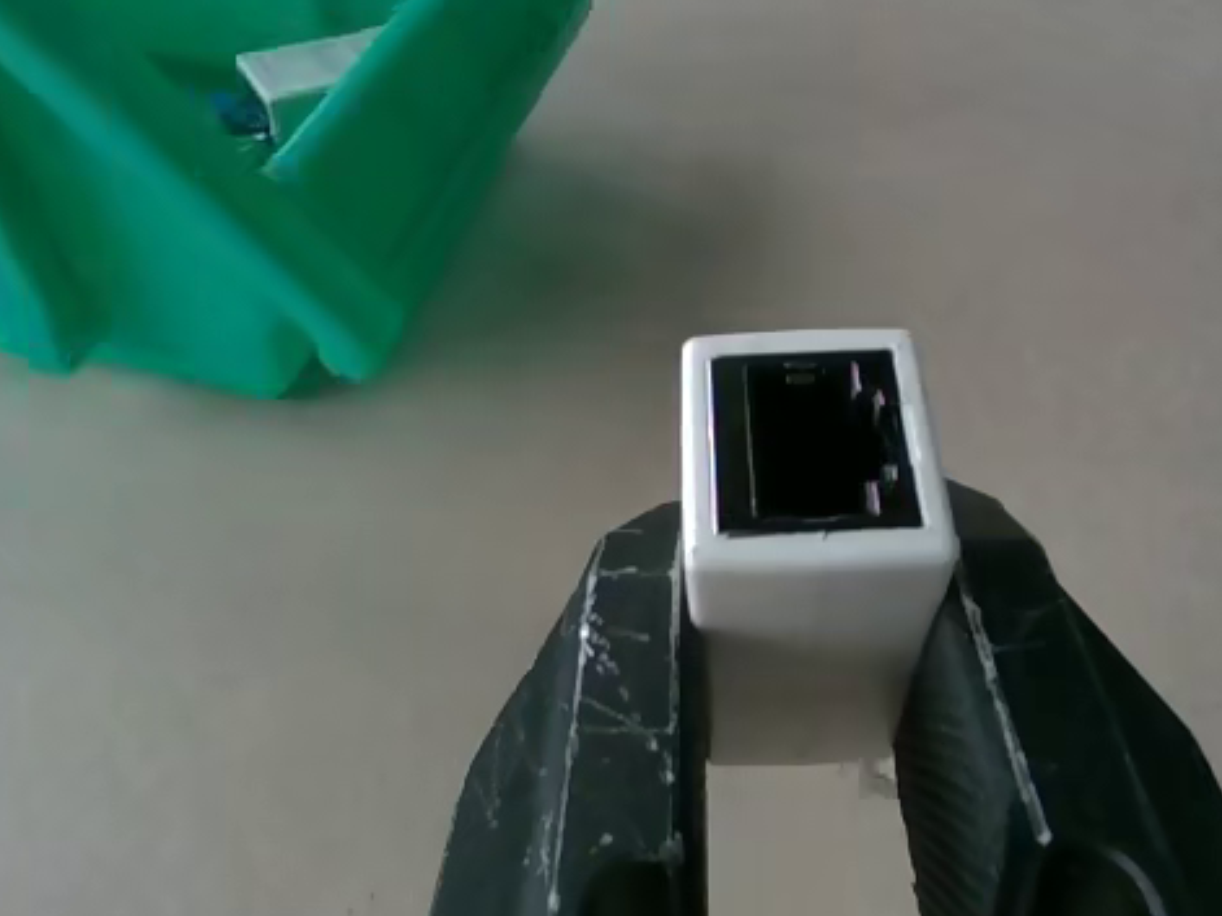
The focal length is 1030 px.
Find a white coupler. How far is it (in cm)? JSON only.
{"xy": [802, 468], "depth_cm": 8.4}
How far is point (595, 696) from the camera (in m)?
0.06
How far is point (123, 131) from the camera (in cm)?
12.6
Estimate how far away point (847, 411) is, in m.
0.08
